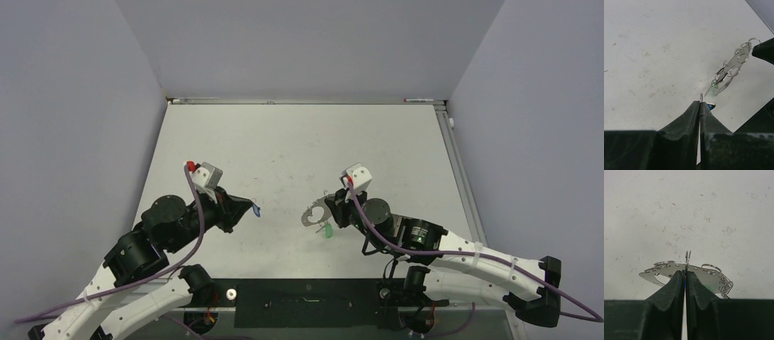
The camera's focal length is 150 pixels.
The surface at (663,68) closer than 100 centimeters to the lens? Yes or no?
yes
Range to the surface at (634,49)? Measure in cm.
49.0 centimeters
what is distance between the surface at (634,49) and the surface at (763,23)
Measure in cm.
60.5 centimeters
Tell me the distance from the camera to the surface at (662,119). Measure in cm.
42.6 centimeters
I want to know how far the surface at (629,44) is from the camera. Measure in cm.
49.3 centimeters
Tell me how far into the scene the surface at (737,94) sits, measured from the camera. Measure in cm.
51.6 centimeters
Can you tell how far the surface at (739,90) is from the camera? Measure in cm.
52.4 centimeters
